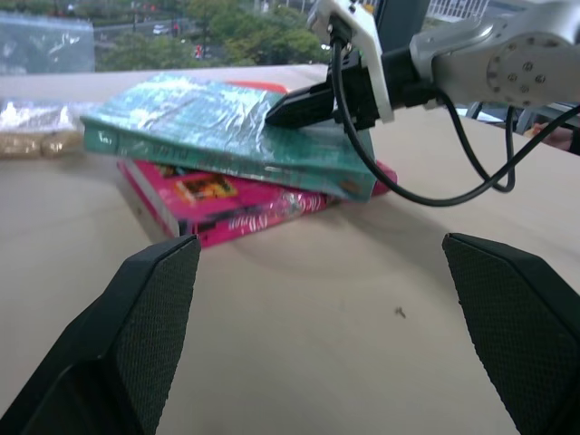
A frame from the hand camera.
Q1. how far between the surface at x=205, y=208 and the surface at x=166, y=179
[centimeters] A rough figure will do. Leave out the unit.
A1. 5

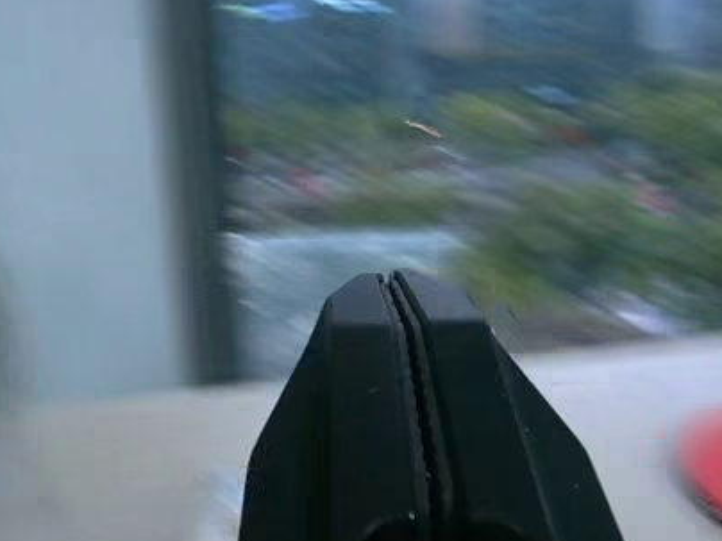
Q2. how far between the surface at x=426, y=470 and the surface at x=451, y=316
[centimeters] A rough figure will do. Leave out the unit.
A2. 2

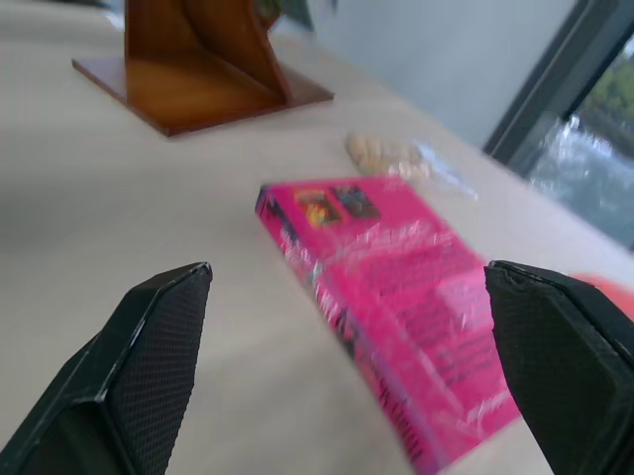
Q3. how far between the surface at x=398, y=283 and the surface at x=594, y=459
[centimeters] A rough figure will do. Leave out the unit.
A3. 18

